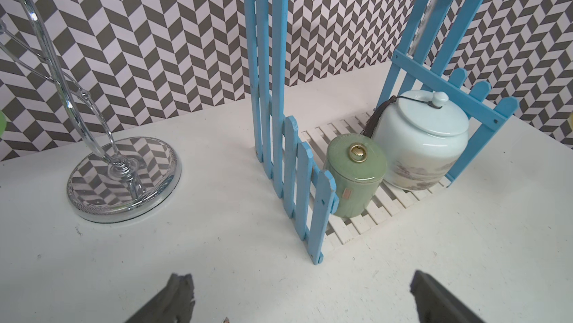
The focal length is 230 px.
The distance from the gripper fingertips to the sage green canister is what? Reply in plain English.
The gap is 21.1 centimeters.

